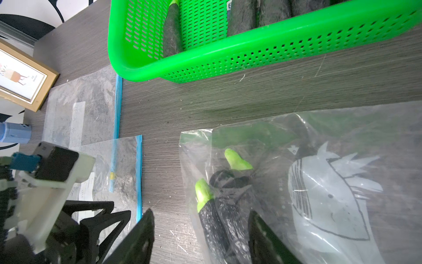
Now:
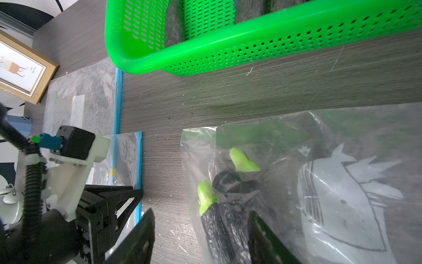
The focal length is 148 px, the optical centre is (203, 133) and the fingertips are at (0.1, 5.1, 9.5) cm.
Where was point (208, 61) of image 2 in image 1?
[204, 69]
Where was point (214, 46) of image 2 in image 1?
[208, 56]
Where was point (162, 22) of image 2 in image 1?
[160, 33]
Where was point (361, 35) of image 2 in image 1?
[339, 45]
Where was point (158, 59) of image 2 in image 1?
[157, 68]
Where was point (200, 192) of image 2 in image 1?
[197, 190]
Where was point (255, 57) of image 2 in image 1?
[246, 65]
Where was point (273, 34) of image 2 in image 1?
[260, 46]
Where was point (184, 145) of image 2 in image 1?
[183, 146]
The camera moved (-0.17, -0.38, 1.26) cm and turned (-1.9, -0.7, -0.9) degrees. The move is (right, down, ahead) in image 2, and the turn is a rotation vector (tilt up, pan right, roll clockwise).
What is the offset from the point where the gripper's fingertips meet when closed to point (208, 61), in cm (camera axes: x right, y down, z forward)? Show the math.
In image 1: (204, 69)
Lens distortion: small
Without the rotation = (204, 69) rotated by (1.9, 0.7, 0.9) degrees = (207, 63)
Parallax in y = 63 − 61 = 2 px, too small to triangulate
Depth ≈ 17.8 cm
Right of the camera ≈ 0.6 cm
Down from the camera ≈ -8.1 cm
From the fingertips = (right, down, depth) − fingertips = (0.6, -8.1, 17.8) − (0.1, 5.1, 9.5) = (0.5, -13.2, 8.3) cm
Between the fingers? no
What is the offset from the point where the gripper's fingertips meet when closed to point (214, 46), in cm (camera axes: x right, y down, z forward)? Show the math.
In image 1: (208, 56)
Lens distortion: small
Without the rotation = (208, 56) rotated by (1.9, 0.7, 0.9) degrees = (211, 50)
Parallax in y = 50 − 46 = 4 px, too small to triangulate
Depth ≈ 12.1 cm
Right of the camera ≈ 0.9 cm
Down from the camera ≈ -6.6 cm
From the fingertips = (right, down, depth) − fingertips = (0.9, -6.6, 12.1) − (0.1, 5.1, 9.5) = (0.8, -11.7, 2.6) cm
Between the fingers? no
